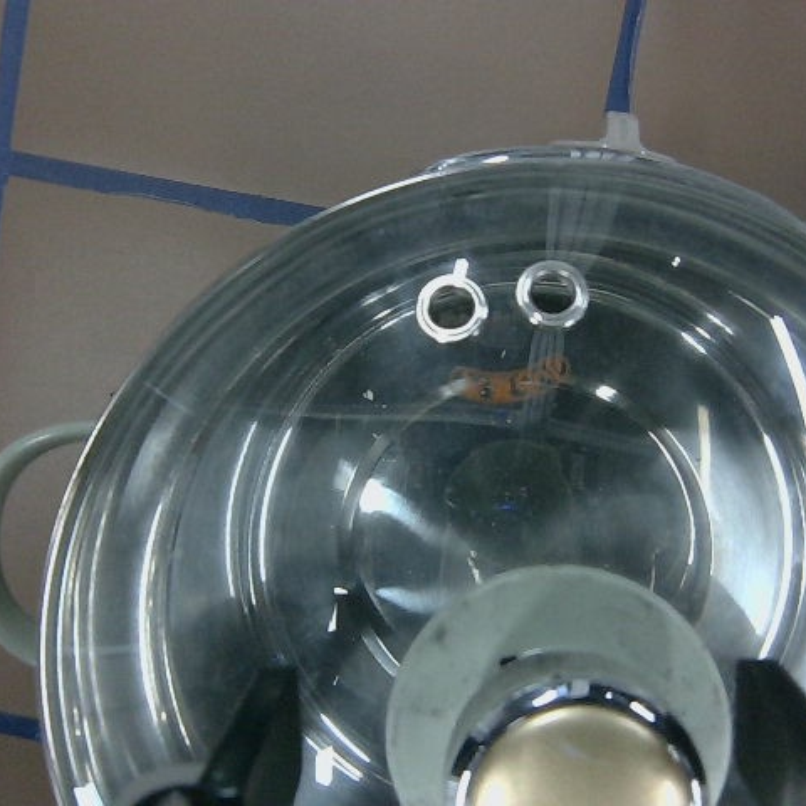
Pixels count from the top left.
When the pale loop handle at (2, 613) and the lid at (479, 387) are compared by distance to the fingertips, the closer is the lid.
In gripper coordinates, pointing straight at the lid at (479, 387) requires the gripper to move up.
